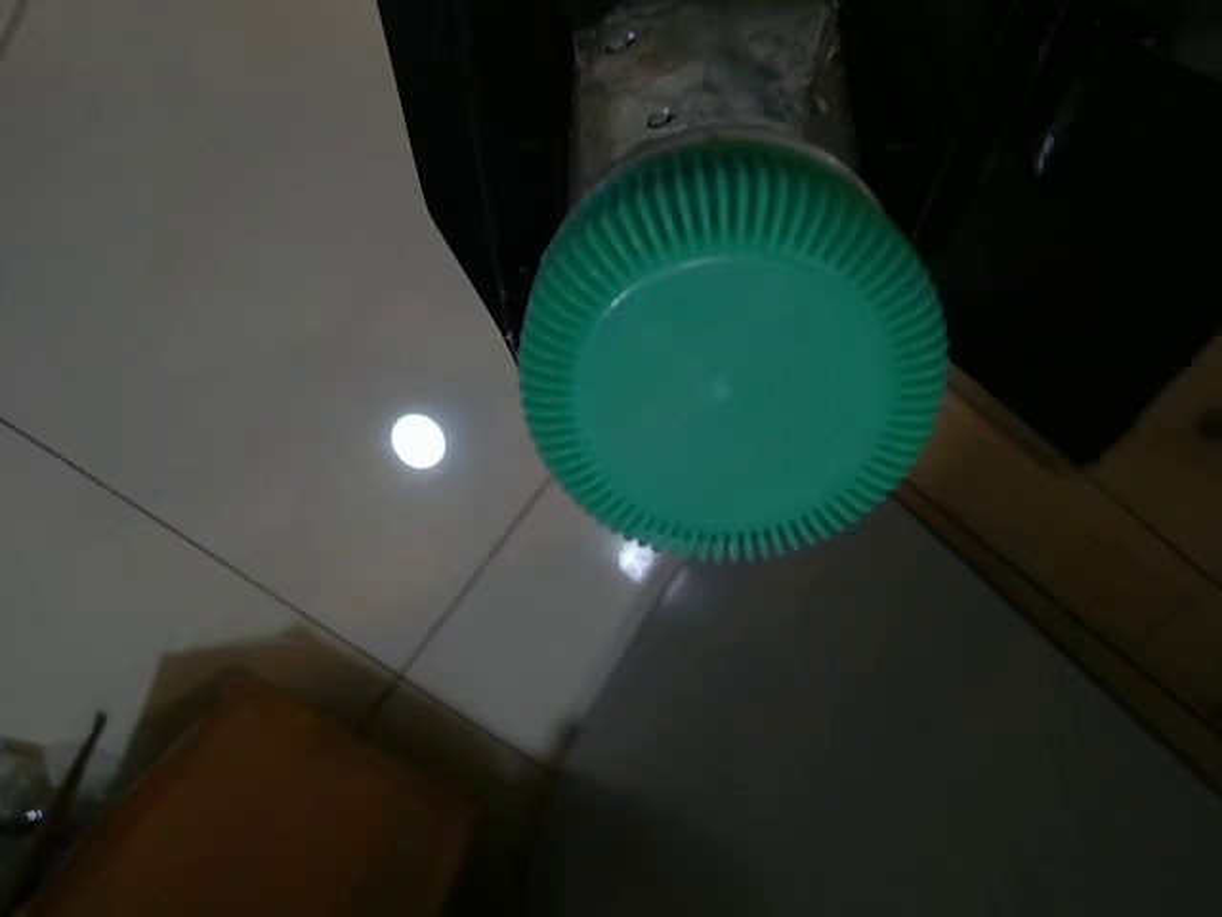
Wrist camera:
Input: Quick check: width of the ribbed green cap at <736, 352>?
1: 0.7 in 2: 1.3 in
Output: 2: 1.3 in
